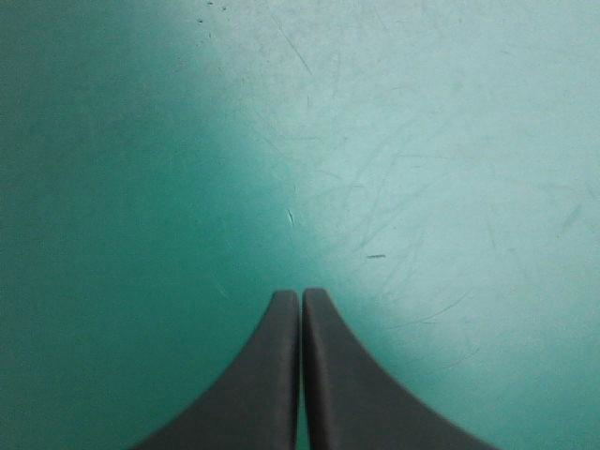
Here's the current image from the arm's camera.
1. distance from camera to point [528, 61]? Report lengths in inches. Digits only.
10.3
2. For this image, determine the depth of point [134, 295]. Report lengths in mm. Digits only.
262
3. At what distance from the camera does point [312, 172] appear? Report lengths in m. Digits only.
0.265
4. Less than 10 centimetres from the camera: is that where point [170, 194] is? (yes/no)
no
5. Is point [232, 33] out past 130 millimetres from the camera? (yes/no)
yes
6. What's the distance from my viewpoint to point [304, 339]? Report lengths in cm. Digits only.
10.1
